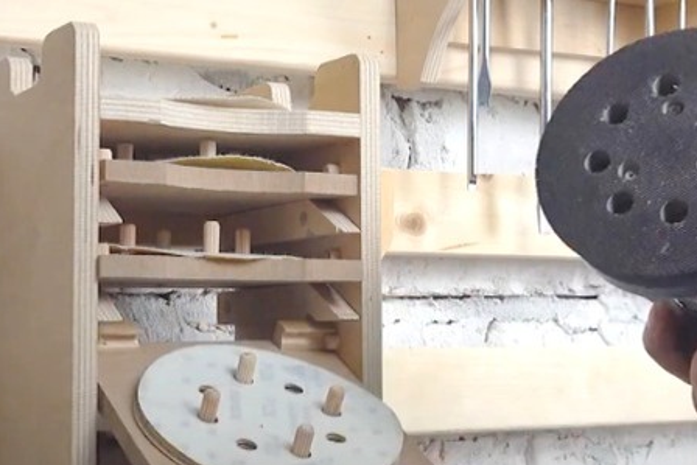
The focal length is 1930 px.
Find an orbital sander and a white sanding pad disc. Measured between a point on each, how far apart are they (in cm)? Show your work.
Orbital sander: at (696, 190), depth: about 79.0 cm
White sanding pad disc: at (268, 422), depth: about 92.4 cm
Gap in the image plane: about 20.5 cm
Depth gap = 92.4 - 79.0 = 13.4 cm
Total distance = sqrt(gap in the image plane^2 + depth gap^2) = sqrt(20.5^2 + 13.4^2) = 24.5 cm
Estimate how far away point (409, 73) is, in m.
1.202
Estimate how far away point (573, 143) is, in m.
0.824
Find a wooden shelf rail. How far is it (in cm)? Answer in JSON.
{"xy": [220, 271], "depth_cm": 96.4}
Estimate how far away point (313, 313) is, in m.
1.018
